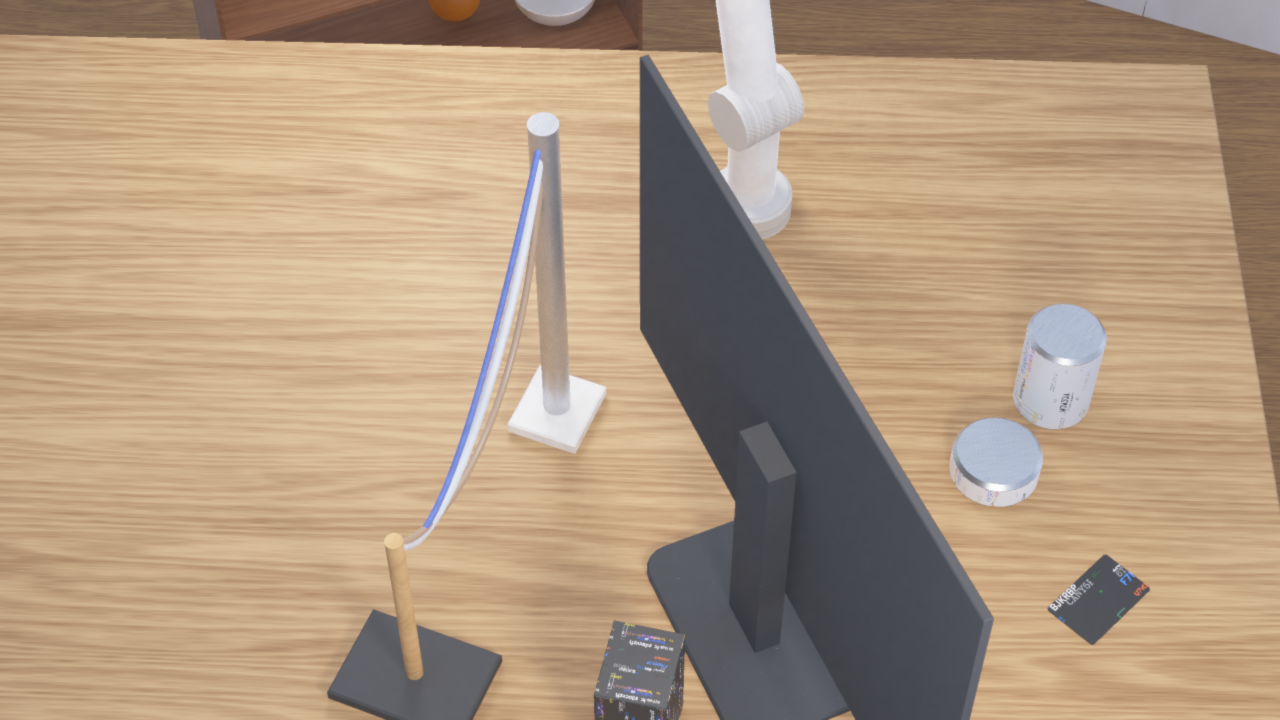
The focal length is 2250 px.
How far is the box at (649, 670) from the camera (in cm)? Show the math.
True size ≈ 6.8 cm
Opposite edges: (601, 669), (683, 672)
Apparent size = √((683 − 601)² + (672 − 669)²) = 82 px
Distance = focal length × true size ÷ apparent size = 2250 × 6.8 ÷ 82 = 186.6 cm
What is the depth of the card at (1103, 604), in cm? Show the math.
True size ≈ 5.2 cm
Opposite edges: (1079, 578), (1118, 619)
Apparent size = √((1118 − 1079)² + (619 − 578)²) = 57 px
Distance = focal length × true size ÷ apparent size = 2250 × 5.2 ÷ 57 = 205.3 cm
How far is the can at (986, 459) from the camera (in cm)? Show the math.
True size ≈ 8.3 cm
Opposite edges: (952, 451), (1039, 473)
Apparent size = √((1039 − 952)² + (473 − 451)²) = 90 px
Distance = focal length × true size ÷ apparent size = 2250 × 8.3 ÷ 90 = 207.5 cm
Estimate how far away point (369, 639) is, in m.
2.016
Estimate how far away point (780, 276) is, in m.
1.703
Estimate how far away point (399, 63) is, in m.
2.478
